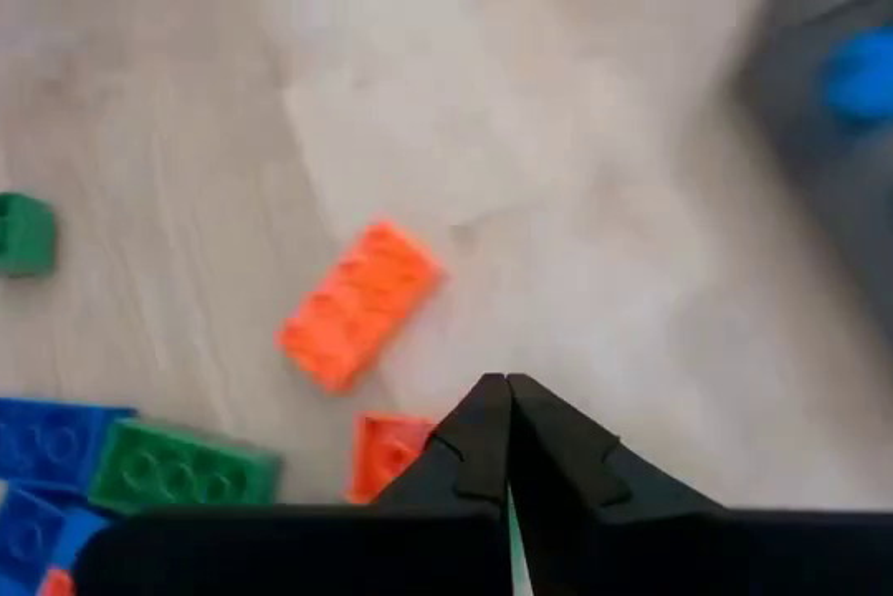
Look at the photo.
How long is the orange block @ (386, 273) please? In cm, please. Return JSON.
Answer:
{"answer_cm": 6.3}
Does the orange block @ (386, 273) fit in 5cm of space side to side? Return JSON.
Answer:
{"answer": true}
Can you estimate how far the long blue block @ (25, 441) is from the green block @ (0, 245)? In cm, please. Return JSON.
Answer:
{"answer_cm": 8.8}
